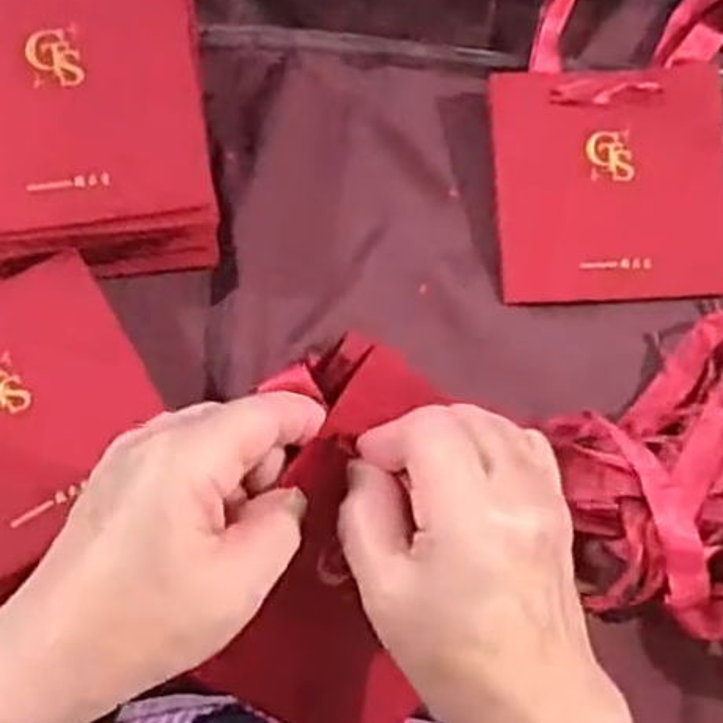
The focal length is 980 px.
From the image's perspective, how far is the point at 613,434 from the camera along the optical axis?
1.782 ft

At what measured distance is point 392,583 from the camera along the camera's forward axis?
1.062 ft

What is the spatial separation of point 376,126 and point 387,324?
12.3cm

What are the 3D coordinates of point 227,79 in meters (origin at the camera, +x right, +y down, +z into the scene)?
(-0.082, -0.173, 0.600)

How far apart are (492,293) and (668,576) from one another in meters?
0.186

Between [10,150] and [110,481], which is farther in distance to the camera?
[10,150]

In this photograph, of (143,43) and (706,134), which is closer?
(143,43)

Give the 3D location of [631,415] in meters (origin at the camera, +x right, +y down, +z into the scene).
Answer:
(0.155, 0.031, 0.564)

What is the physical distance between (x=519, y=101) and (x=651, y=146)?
8.4cm

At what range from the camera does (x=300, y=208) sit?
58.6 cm

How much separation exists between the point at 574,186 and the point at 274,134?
0.183m

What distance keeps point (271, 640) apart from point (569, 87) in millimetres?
372

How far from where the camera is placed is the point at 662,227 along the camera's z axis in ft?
1.918

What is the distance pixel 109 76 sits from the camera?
1.711ft

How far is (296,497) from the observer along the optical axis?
348 mm

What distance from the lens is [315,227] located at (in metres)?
0.586

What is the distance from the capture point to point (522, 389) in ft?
1.895

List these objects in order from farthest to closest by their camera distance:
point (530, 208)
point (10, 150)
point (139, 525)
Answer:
1. point (530, 208)
2. point (10, 150)
3. point (139, 525)

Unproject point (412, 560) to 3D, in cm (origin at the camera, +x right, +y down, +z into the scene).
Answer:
(1.7, 6.5, 32.1)

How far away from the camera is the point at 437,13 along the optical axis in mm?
624

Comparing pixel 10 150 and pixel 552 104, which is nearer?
pixel 10 150

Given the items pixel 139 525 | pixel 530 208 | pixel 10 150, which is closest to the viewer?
pixel 139 525

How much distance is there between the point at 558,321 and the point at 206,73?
263 millimetres
